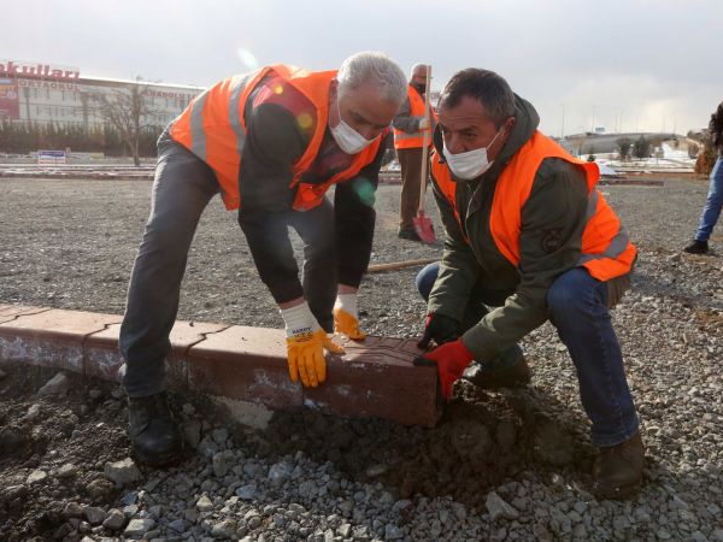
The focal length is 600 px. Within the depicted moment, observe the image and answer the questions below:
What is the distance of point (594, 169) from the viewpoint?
1965 mm

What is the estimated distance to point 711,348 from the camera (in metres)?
3.17

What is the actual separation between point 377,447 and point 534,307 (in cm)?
73

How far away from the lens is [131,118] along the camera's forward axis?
132 ft

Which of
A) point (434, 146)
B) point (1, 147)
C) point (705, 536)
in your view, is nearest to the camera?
point (705, 536)

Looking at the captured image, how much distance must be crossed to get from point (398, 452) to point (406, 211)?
500 cm

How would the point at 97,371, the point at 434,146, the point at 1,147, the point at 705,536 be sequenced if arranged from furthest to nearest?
the point at 1,147 > the point at 97,371 > the point at 434,146 > the point at 705,536

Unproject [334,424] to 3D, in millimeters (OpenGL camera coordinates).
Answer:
(-101, -575, -2227)

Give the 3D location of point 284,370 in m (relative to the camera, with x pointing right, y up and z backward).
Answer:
(-0.30, -0.38, -2.30)

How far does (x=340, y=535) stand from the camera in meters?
1.77

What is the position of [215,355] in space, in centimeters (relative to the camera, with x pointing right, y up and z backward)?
(-59, -34, -240)

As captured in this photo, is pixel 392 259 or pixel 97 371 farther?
pixel 392 259

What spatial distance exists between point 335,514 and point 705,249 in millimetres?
5482

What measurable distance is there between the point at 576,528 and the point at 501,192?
1.05 m

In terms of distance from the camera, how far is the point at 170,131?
2.46 metres

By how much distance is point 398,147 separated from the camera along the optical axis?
6929 mm

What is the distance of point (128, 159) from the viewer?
139 feet

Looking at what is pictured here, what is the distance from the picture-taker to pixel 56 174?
17.8m

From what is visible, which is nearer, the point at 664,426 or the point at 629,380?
the point at 664,426

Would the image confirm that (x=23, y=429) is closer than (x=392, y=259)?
Yes

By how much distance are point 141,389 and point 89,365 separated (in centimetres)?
54

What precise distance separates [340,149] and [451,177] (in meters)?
0.45

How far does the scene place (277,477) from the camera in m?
2.02
